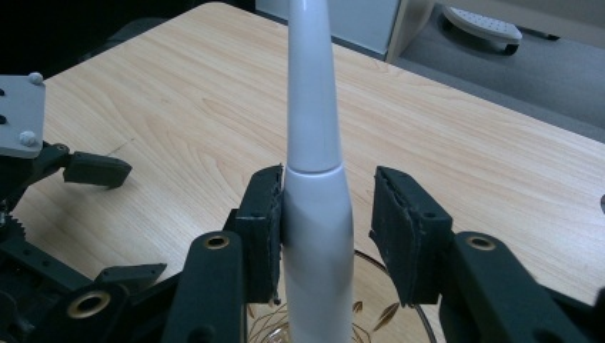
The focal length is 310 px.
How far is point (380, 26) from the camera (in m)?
1.263
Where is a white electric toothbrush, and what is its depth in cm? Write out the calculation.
Position in the image: (318, 217)
Endpoints: (286, 171), (344, 171)
Size in pixels = 344 − 286 = 58 px
True size ≈ 1.6 cm
Distance = focal length × true size ÷ size in pixels = 310 × 1.6 ÷ 58 = 8.6 cm
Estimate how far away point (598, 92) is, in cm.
130.5
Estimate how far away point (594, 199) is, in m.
0.263
